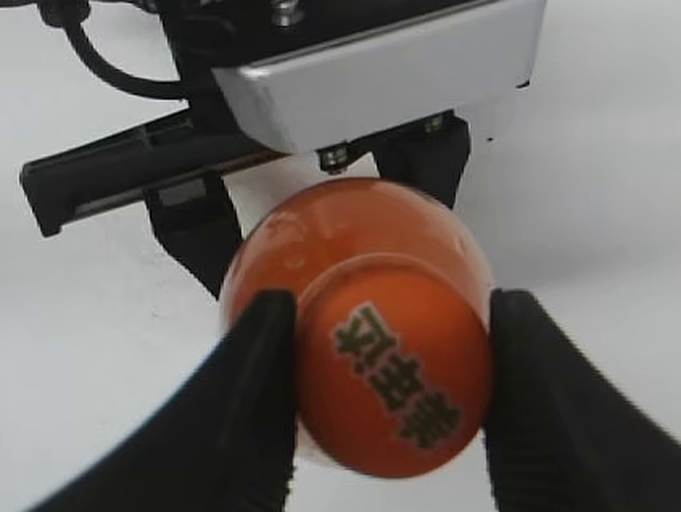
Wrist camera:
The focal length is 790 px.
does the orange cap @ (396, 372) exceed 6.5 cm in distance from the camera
yes
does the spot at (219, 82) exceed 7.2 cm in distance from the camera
yes
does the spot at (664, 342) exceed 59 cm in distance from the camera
no
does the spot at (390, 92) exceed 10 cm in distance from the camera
yes
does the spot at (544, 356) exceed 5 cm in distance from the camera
yes
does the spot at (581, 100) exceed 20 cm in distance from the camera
yes
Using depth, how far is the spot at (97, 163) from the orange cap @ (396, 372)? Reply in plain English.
Roughly 15.0 cm.
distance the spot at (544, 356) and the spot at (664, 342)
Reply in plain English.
About 28.9 cm.
